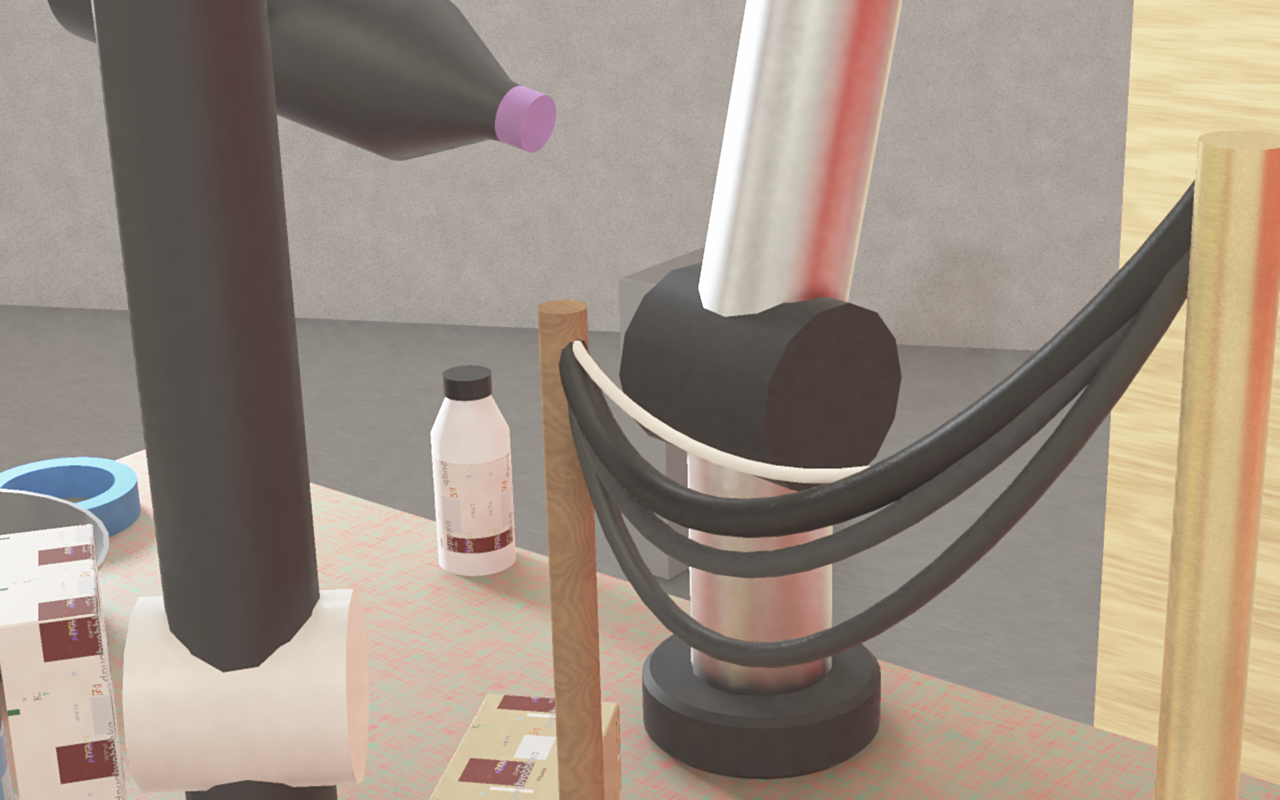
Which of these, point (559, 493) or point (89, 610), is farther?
point (89, 610)

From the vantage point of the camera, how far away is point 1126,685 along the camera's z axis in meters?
2.454

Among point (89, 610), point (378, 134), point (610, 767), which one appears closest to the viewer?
point (89, 610)

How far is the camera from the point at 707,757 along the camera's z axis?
102.4 cm

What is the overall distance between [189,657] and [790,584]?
0.332m

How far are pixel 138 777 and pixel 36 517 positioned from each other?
1.698 feet

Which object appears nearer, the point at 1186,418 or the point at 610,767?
the point at 1186,418

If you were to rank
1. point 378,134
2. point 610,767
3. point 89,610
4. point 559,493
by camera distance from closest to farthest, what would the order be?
point 559,493, point 89,610, point 610,767, point 378,134

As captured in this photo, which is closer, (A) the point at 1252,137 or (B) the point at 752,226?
(A) the point at 1252,137

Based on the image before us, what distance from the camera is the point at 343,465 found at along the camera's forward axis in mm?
3967

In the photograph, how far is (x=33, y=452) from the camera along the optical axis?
160.56 inches

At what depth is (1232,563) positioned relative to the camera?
0.473 meters

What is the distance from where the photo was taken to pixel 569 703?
75.2 cm

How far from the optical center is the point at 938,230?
4.482 metres

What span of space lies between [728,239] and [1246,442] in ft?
1.745

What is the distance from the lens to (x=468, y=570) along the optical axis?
126.4 centimetres

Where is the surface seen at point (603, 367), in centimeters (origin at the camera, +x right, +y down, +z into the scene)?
(-8.0, -7.2, 448.9)

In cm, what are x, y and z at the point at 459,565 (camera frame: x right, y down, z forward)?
(-11.2, 10.3, 126.5)

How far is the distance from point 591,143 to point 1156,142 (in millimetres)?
2470

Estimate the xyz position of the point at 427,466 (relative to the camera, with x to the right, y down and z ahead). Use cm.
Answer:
(-41.2, 12.9, 395.0)

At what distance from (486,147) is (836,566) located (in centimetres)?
161.7

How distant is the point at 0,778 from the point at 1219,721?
585 mm

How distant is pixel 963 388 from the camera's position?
14.101 ft
